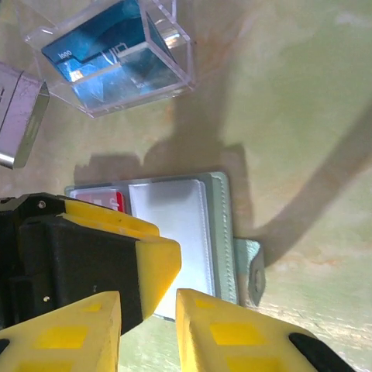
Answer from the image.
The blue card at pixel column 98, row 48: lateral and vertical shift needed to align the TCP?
left 3.0 cm; up 7.2 cm
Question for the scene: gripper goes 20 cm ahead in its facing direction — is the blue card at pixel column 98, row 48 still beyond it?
no
